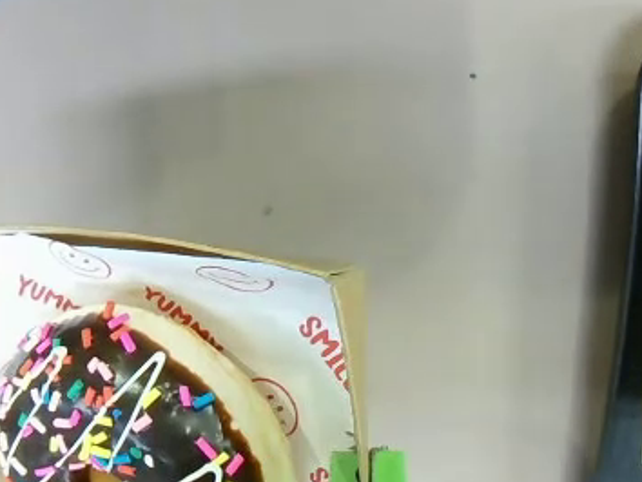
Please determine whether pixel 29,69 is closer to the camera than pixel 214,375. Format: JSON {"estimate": false}
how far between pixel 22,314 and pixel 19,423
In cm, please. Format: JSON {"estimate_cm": 2.9}
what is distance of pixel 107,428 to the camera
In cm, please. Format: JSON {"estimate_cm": 14.6}
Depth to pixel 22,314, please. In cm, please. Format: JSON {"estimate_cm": 15.4}
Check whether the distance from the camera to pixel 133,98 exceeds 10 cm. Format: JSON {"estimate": true}
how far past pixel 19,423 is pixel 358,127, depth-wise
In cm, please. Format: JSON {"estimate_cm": 11.3}
